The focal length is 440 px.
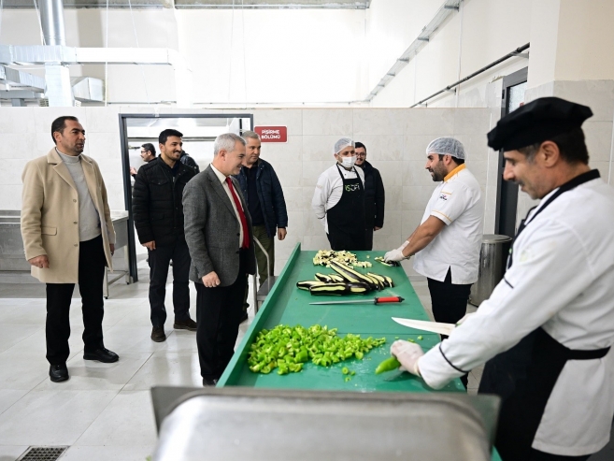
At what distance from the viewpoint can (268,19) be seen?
31.9 feet

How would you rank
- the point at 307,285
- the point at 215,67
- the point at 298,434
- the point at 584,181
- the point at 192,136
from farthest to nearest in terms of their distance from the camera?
1. the point at 215,67
2. the point at 192,136
3. the point at 307,285
4. the point at 584,181
5. the point at 298,434

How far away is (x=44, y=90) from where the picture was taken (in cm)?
794

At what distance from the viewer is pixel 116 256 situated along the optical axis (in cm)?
565

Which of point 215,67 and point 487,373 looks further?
point 215,67

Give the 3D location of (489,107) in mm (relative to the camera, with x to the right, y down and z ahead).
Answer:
(1969, -1332, 4726)

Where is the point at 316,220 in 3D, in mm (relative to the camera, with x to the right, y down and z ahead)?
(118, -127, 5487)

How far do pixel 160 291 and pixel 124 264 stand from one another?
2.06 m

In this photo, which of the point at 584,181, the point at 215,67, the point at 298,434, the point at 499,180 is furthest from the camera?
the point at 215,67

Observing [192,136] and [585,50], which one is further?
[192,136]

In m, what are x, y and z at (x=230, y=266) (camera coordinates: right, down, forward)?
(-0.47, 0.22, 2.75)

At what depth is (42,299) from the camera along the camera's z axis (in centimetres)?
505

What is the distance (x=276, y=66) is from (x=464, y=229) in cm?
830

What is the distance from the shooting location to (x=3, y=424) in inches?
104

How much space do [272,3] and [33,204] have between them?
8.25 metres

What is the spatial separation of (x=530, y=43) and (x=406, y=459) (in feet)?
12.0

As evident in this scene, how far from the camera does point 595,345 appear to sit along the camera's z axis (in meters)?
1.15

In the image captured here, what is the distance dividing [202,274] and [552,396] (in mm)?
1961

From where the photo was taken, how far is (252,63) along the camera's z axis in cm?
988

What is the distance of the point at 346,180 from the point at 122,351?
2.42 m

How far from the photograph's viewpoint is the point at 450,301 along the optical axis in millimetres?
2621

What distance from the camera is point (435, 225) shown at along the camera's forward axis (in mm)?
2533

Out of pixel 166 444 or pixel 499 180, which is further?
pixel 499 180
